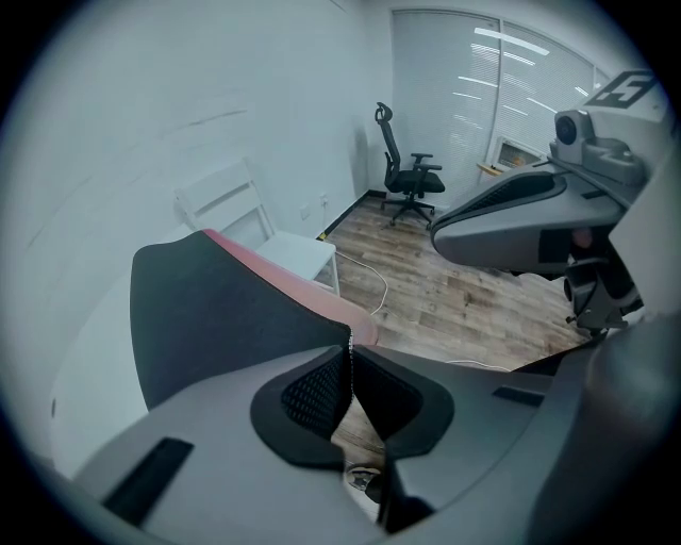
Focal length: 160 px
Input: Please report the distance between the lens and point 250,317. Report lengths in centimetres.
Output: I'd say 14.9 cm.
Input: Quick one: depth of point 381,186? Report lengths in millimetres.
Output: 1824 mm.
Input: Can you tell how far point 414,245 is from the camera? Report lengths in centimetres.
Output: 132.6 cm or so.
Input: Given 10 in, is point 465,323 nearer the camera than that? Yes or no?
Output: No
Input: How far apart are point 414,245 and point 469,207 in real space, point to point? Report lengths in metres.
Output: approx 1.379 m
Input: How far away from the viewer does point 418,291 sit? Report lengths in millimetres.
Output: Around 1014 mm.
